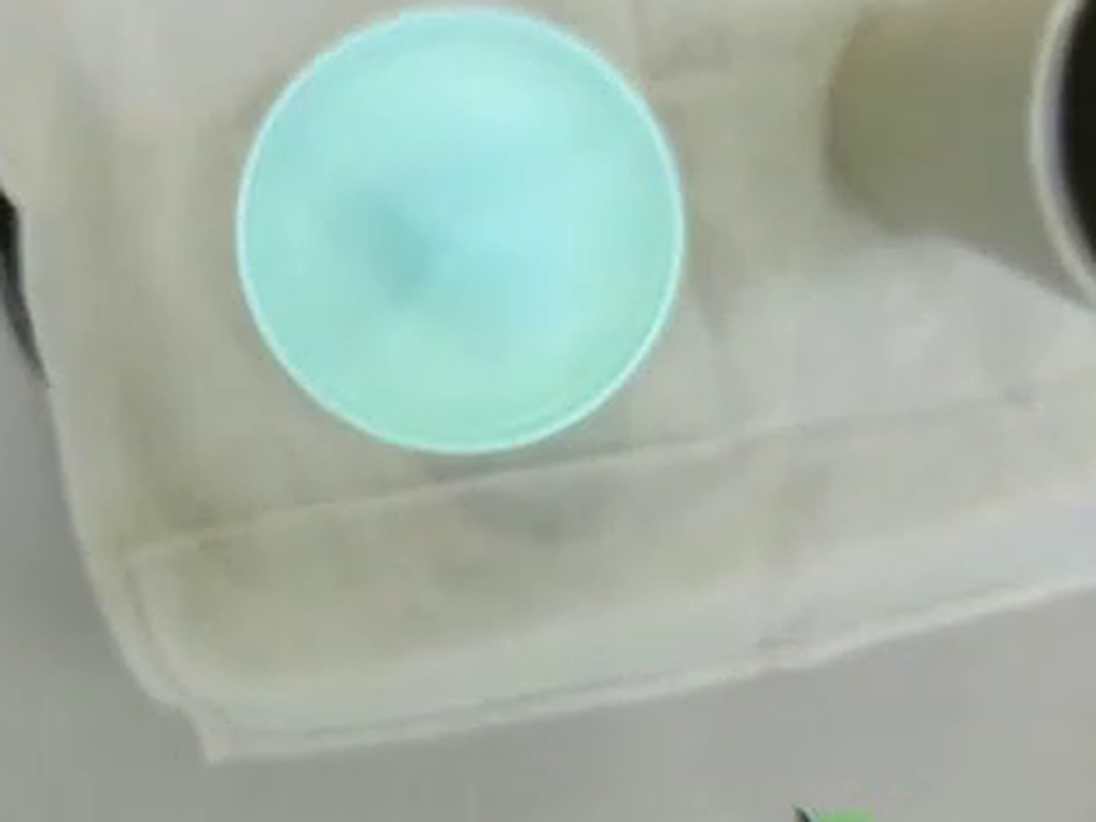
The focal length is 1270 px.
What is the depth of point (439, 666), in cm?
41.5
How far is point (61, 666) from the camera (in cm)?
41.0
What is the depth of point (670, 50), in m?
0.36
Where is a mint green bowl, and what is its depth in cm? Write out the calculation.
Pixel: (456, 204)
Endpoints: (239, 230), (684, 230)
Span in pixels = 684 − 239 = 445 px
Real span ≈ 12.3 cm
Distance = focal length × real span / span in pixels = 1270 × 12.3 / 445 = 35.1 cm
